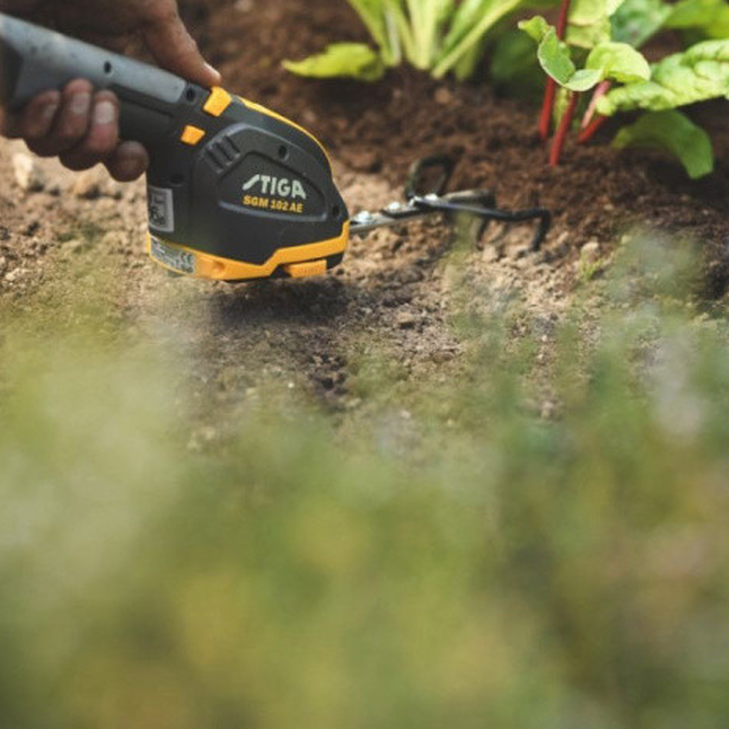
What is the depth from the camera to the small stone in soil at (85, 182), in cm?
291.6
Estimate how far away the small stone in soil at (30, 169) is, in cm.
293.4
